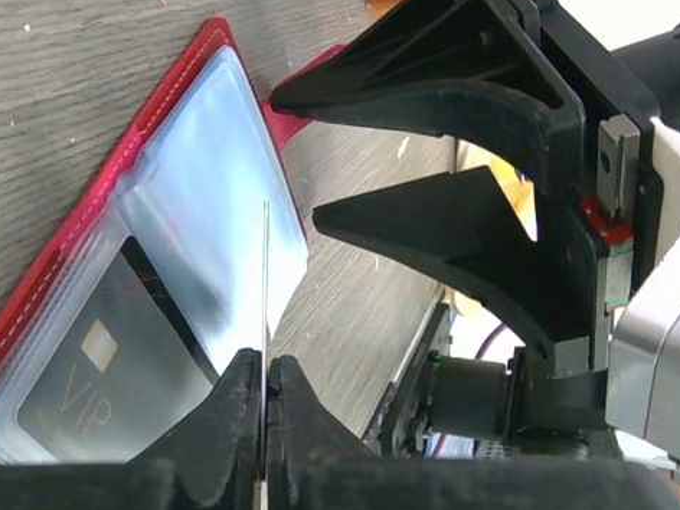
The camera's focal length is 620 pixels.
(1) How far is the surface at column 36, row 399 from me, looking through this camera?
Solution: Roughly 5.2 in from the viewpoint.
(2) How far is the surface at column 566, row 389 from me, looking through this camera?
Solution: Roughly 17.5 in from the viewpoint.
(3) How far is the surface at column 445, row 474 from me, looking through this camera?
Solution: Roughly 1.4 in from the viewpoint.
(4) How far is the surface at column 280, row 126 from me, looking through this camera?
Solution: Roughly 9.5 in from the viewpoint.
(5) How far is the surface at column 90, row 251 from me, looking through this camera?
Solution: Roughly 5.6 in from the viewpoint.
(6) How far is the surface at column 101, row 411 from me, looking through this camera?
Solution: Roughly 6.0 in from the viewpoint.
